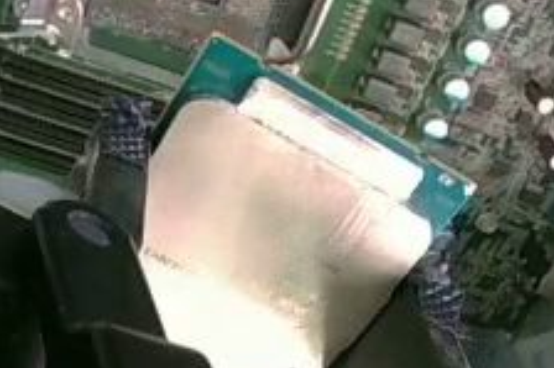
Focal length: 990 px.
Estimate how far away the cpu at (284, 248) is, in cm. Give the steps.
Real size ≈ 4.0 cm
Edges: (148, 165), (382, 308)
Size in the image = √((382 - 148)² + (308 - 165)²) = 274 px
Distance from the camera = focal length · real size / size in the image = 990 · 4.0 / 274 = 14.5 cm
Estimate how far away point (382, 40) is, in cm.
31.5
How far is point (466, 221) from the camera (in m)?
0.354
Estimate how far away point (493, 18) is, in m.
0.303
